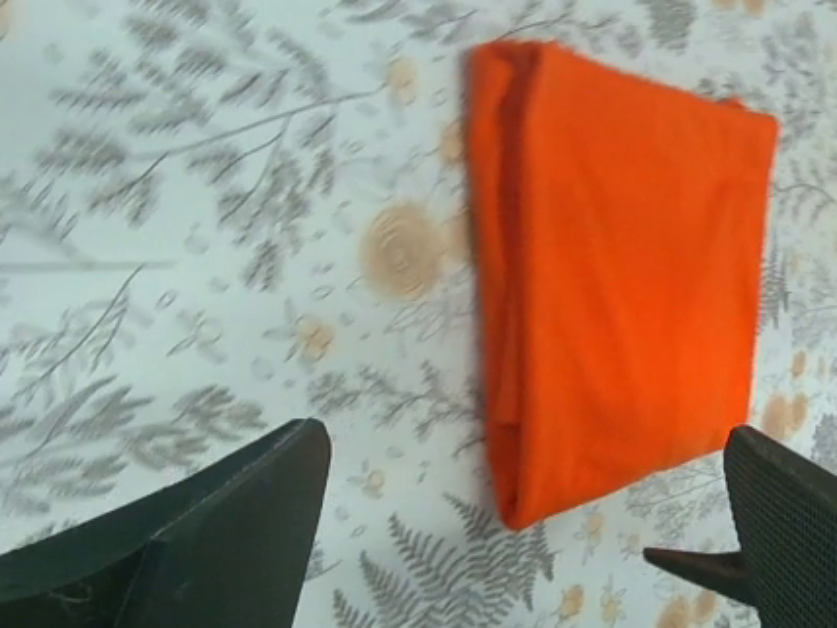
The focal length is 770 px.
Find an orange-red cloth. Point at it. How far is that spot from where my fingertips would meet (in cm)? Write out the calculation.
Where the fingertips would meet: pixel (519, 440), depth ≈ 14.9 cm
Orange-red cloth: pixel (616, 184), depth ≈ 37.2 cm
Forward = object depth − fingertip depth = 37.2 − 14.9 = 22.3 cm
Right of the fingertips ≈ 4.5 cm
Down from the fingertips ≈ -9.7 cm
Distance = √(forward² + right² + down²) = √(22.3² + 4.5² + (-9.7)²) = 24.7 cm
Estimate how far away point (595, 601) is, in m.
0.436
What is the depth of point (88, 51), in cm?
22.3
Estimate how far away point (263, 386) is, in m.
0.275
